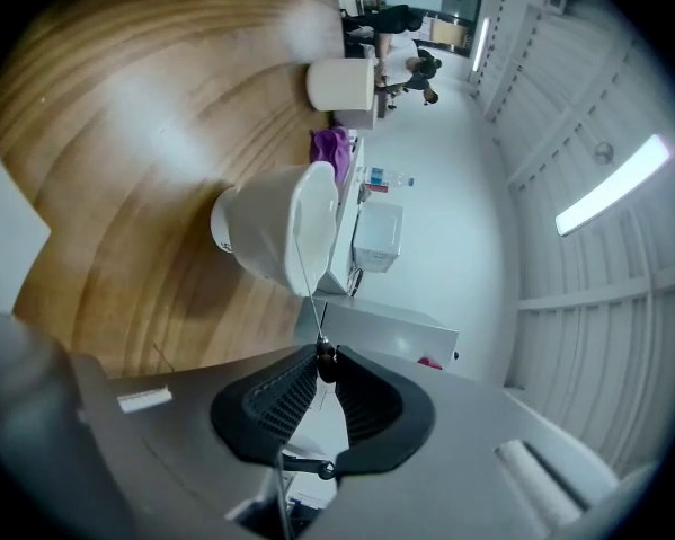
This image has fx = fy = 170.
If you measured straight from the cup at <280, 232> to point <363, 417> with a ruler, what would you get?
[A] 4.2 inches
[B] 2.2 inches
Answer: A
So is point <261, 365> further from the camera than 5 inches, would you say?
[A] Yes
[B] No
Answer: B
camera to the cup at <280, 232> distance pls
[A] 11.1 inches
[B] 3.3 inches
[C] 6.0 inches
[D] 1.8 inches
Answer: B
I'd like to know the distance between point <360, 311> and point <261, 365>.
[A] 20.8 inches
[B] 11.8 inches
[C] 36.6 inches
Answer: C
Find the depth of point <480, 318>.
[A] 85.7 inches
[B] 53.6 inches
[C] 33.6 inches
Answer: B
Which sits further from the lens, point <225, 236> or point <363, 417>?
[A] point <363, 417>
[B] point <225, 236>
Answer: B
